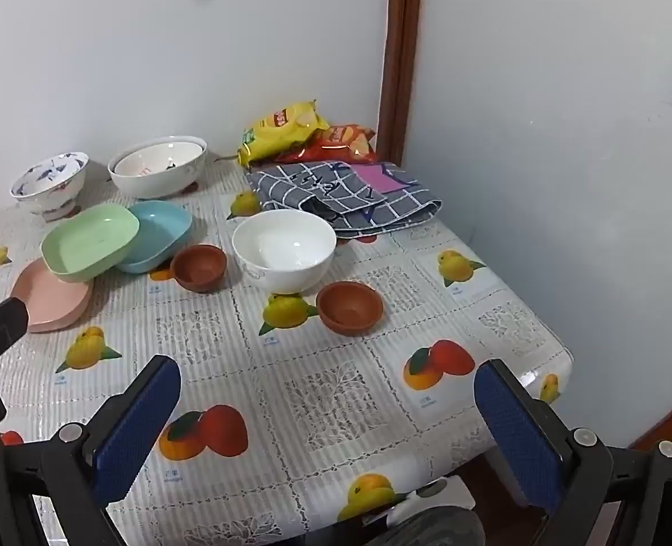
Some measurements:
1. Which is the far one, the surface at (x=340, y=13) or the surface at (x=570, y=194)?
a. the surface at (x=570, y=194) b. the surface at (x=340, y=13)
b
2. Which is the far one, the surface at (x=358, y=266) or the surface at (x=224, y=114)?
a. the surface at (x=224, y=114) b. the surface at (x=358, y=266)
a
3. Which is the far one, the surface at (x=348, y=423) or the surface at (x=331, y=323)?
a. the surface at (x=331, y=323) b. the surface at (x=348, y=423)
a
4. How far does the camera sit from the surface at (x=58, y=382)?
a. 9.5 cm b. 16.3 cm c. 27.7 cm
c
